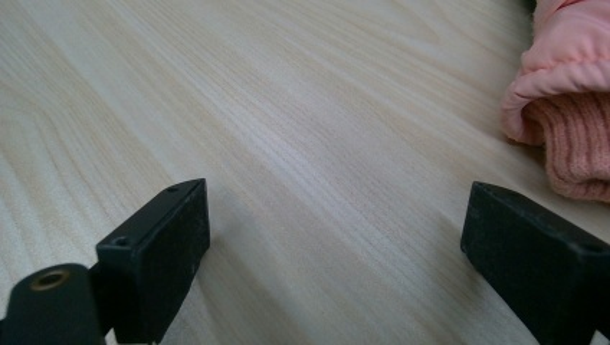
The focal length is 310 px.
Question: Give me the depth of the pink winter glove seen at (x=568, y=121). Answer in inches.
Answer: Depth: 3.6 inches.

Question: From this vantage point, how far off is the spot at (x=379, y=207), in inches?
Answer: That's 4.3 inches.

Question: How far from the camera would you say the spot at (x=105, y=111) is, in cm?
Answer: Maybe 12.8 centimeters.

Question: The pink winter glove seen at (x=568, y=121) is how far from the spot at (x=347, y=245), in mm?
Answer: Best guess: 76 millimeters.

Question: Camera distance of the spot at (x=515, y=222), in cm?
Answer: The depth is 6.9 centimeters.

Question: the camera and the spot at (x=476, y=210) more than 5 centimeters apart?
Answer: Yes

